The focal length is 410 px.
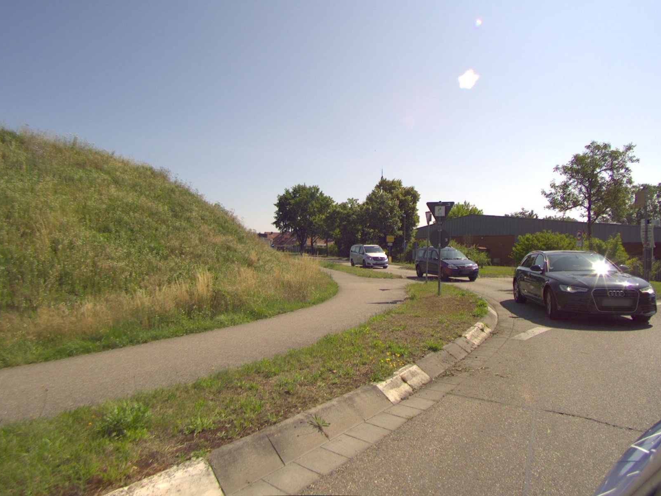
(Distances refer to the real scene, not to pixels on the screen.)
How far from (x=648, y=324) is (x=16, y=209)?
1338cm

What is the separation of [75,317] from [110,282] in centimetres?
200

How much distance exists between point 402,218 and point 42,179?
50716 millimetres

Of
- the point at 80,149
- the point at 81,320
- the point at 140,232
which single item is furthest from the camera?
the point at 80,149

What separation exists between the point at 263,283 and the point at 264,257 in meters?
3.02

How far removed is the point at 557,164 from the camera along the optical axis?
18.2 metres

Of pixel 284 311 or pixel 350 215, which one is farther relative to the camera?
pixel 350 215

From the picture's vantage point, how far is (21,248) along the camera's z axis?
317 inches

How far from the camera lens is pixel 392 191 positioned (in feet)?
191

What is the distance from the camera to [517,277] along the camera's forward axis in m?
12.4

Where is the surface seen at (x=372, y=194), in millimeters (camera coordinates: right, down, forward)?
(5130, -6321, 50987)

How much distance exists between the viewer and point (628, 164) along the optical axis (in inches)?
656

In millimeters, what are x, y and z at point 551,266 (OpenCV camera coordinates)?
(5224, 425, 9914)

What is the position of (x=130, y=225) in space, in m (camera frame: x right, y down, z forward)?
(-5.45, -0.60, 10.99)

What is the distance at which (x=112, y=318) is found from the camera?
6725 millimetres

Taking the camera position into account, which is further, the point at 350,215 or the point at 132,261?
the point at 350,215

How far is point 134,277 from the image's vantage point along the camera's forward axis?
29.2 ft

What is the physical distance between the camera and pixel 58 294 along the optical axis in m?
7.48

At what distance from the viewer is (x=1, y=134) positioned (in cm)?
1165

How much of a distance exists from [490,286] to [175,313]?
13.2 m

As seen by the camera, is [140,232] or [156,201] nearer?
[140,232]

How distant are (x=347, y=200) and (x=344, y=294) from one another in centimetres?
6181

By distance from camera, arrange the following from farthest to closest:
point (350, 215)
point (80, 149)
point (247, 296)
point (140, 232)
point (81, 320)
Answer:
point (350, 215)
point (80, 149)
point (140, 232)
point (247, 296)
point (81, 320)
